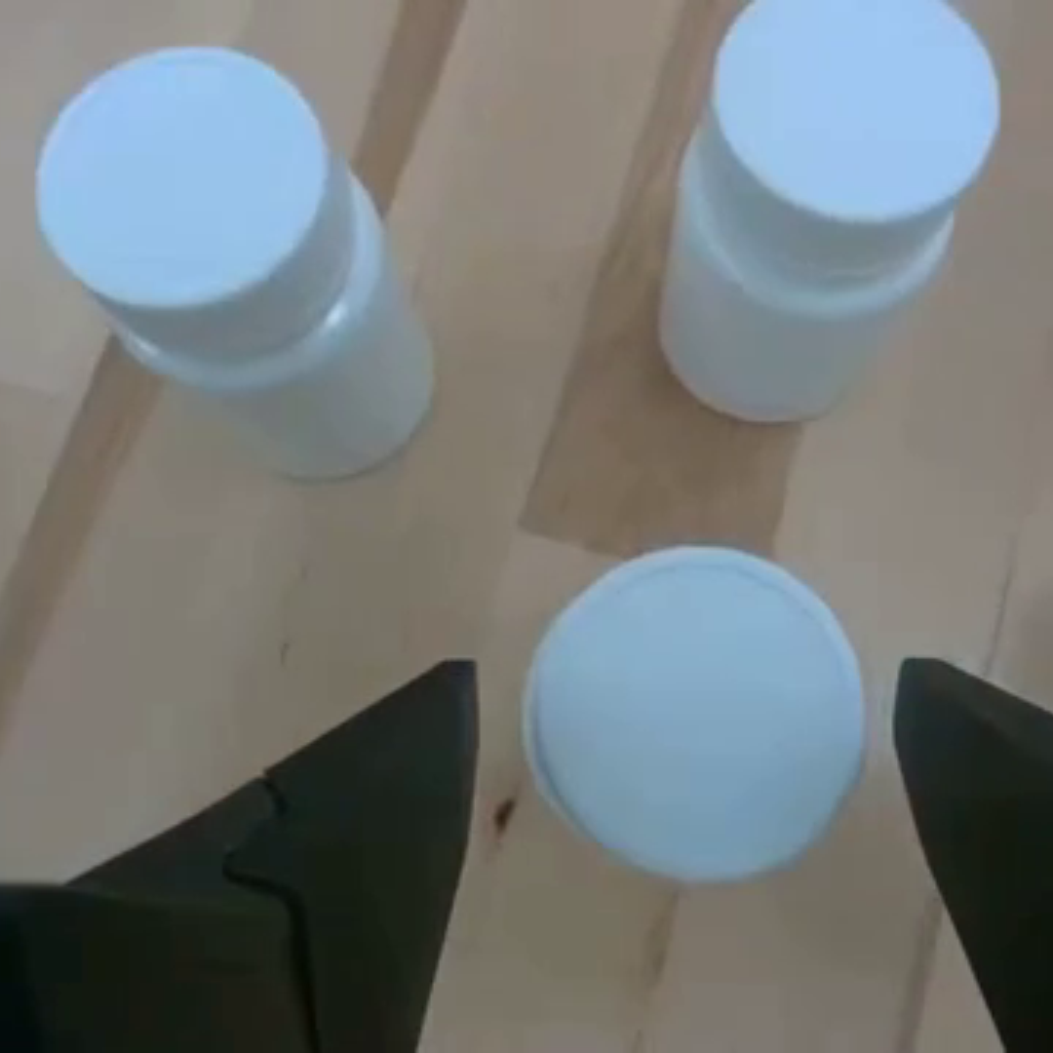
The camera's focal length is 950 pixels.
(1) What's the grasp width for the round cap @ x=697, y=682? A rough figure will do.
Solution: 4 cm.
